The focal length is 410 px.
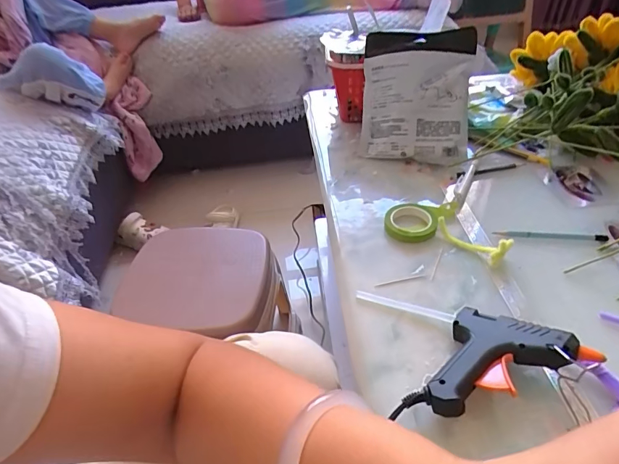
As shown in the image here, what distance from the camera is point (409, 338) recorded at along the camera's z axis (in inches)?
15.30

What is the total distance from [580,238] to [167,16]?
164.9 cm

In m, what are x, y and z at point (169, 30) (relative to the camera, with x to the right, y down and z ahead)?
(-0.526, -0.758, 1.536)

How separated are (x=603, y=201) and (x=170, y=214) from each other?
118.7 cm

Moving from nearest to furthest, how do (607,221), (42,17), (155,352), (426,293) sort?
(155,352)
(426,293)
(607,221)
(42,17)

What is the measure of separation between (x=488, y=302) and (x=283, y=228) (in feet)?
3.062

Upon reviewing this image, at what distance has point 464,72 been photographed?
0.598 metres

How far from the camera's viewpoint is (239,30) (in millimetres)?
1271

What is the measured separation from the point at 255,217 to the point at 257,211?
2.0 cm

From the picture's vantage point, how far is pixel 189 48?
134.9 centimetres

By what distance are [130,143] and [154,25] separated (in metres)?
0.519

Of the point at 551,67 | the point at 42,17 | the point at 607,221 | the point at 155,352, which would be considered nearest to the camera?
the point at 155,352

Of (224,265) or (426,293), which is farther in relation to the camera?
(224,265)

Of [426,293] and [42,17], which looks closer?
[426,293]

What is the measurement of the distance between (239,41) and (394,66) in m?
0.766

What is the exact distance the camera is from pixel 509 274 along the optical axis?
1.460 feet

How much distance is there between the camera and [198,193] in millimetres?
1362

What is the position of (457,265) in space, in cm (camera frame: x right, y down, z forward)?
(16.6, 3.8, 45.7)

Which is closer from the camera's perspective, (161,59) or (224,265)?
(224,265)

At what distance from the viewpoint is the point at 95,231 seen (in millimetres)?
865

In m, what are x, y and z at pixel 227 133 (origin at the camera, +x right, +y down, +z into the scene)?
(-0.276, -0.335, 1.381)

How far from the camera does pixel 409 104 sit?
61.1 cm

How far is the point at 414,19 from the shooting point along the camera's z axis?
4.241 feet
